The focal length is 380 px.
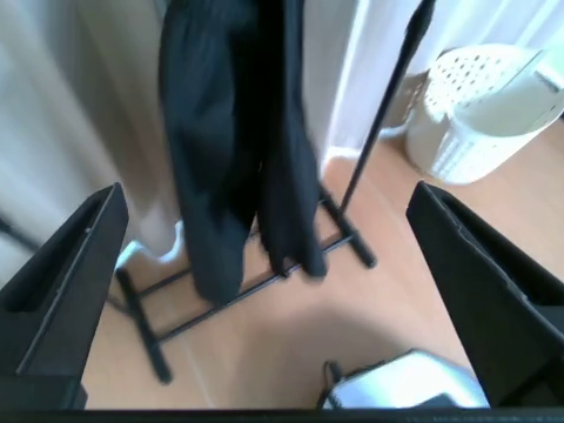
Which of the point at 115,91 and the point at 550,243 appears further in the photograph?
the point at 550,243

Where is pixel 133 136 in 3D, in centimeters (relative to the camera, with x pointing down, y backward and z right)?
(-17.2, -84.4, -34.3)

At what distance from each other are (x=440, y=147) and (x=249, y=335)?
87.3 centimetres

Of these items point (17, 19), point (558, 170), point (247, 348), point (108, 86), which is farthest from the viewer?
point (558, 170)

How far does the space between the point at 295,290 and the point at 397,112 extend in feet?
2.48

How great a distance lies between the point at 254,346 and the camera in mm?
1200

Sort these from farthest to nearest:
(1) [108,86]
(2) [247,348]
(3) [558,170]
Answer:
1. (3) [558,170]
2. (2) [247,348]
3. (1) [108,86]

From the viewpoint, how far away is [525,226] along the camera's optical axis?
141.1 centimetres

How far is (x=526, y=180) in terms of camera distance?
1.50 meters

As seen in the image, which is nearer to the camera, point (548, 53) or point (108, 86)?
point (108, 86)

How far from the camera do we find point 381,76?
44.49 inches

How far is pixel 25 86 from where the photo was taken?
0.58 meters

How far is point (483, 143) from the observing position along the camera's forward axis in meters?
1.19

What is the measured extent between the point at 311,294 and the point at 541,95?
1034mm

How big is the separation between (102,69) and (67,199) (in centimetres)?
36.7

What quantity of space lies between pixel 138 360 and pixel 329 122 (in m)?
0.96

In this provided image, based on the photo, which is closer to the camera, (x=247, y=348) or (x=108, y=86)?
(x=108, y=86)

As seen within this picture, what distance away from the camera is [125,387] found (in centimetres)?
113.9

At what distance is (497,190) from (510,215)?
105 mm

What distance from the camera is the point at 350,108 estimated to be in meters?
1.23

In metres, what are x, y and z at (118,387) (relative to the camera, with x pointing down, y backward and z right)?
(0.552, -1.138, -0.514)

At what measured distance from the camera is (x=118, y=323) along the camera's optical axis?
1.22 m

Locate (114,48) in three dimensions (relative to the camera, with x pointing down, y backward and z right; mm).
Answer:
(-286, -638, -294)
